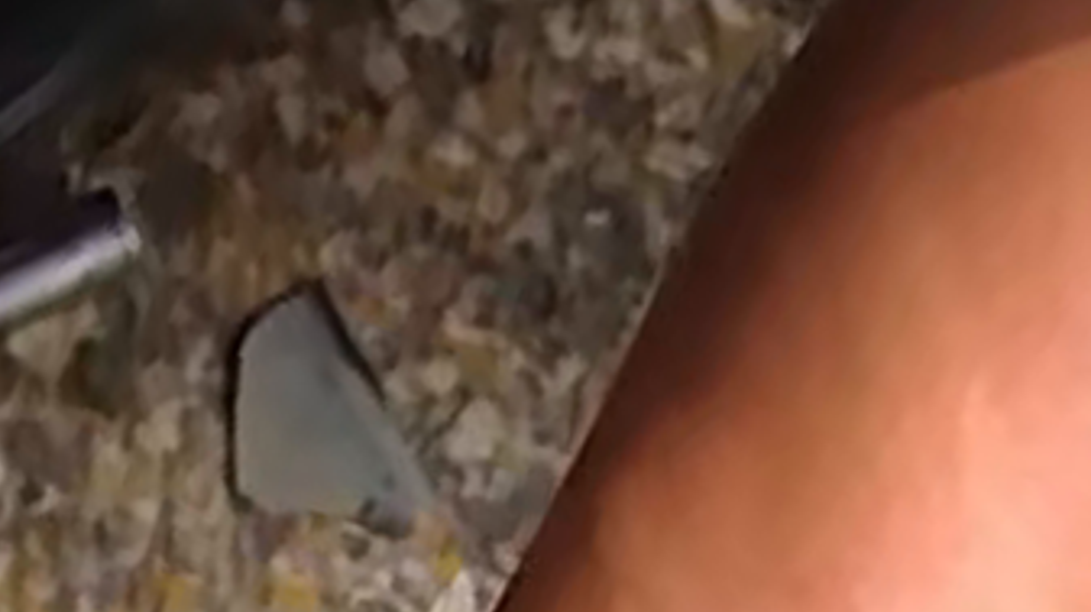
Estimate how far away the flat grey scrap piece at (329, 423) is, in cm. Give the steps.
Endpoints: (279, 294), (404, 535)
Physical size ~ 6.5 cm
Size in the image = sqrt((404 - 279)**2 + (535 - 294)**2) = 271 px
Focal length ~ 2490 px
Distance from the camera = focal length * physical size / size in the image = 2490 * 6.5 / 271 = 59.7 cm
